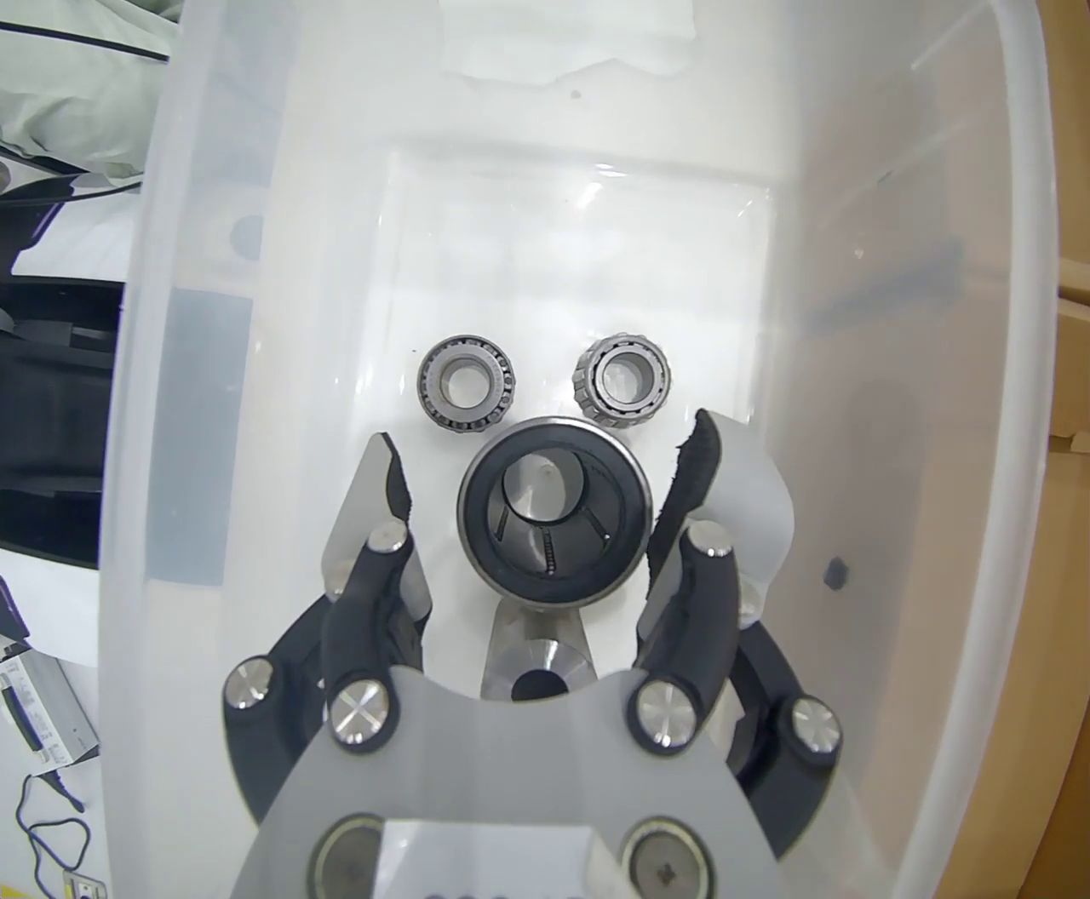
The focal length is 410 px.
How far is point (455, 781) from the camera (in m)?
0.052
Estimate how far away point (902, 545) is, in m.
0.099
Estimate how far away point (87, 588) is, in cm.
40.2
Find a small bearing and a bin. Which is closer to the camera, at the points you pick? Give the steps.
Small bearing: at (463, 379), depth ≈ 16.5 cm
Bin: at (815, 201), depth ≈ 14.5 cm
Depths: 14.5 < 16.5
Answer: bin
